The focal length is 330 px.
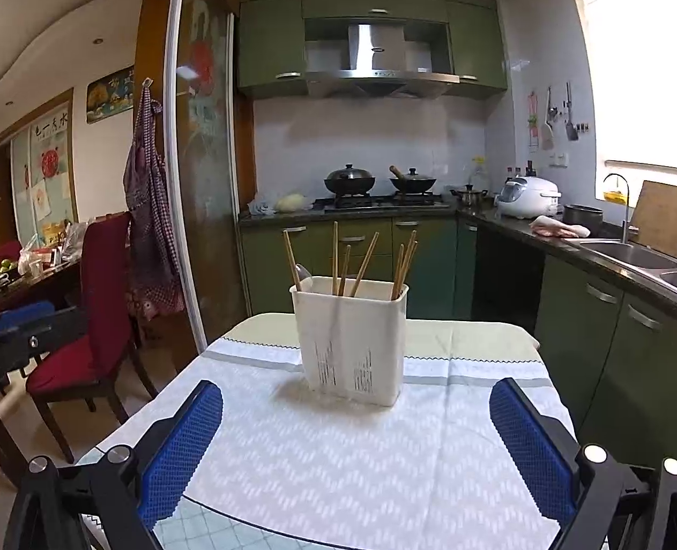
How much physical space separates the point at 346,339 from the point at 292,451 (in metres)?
0.15

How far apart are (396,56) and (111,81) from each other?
229.5 cm

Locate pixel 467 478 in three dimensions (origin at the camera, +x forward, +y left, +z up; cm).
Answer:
(28.4, -13.6, -21.6)

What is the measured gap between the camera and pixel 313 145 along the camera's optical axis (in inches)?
87.81

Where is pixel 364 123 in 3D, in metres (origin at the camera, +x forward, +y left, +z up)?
(2.197, -0.179, 1.095)

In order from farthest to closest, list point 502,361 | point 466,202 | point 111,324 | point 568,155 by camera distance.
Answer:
1. point 466,202
2. point 568,155
3. point 111,324
4. point 502,361

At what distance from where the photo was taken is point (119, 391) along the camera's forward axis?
5.111ft

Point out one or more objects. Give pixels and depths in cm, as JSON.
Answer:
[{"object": "gas hob", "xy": [382, 201], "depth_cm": 198.9}, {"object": "steel range hood", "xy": [382, 77], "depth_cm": 171.0}, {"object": "apron", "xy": [149, 192], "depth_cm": 119.9}, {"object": "white rice cooker", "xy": [528, 198], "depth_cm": 138.8}]

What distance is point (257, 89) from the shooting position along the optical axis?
1.84 metres

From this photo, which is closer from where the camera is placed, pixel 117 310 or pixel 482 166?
pixel 117 310

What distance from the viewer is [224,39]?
1.50 meters

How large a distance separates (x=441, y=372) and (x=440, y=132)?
221.5 cm

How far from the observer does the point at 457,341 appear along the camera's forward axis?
1.879ft

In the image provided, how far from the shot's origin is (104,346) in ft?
3.27

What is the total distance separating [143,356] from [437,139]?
102.74 inches

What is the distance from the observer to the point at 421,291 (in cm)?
200.5

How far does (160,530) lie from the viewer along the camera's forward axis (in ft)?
0.73

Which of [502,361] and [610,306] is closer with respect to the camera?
[502,361]
